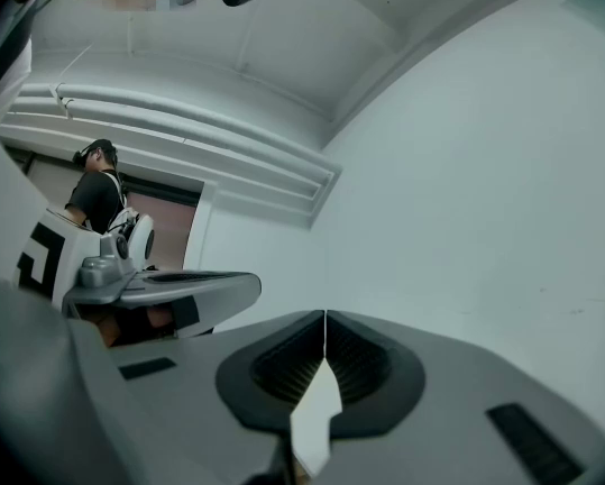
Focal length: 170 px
Looking through the camera, the surface at (203, 294) is about 10 centimeters away.
The camera's distance to the surface at (382, 73) is greater than its distance to the surface at (217, 295) by 87 centimeters.
The estimated distance from the surface at (217, 295) to the surface at (382, 73) is 191 centimeters.
In this image, the depth of the surface at (413, 310) is roughly 58 centimeters.
A string stretched from the surface at (228, 199) to the surface at (203, 294) would measure 130 centimeters.
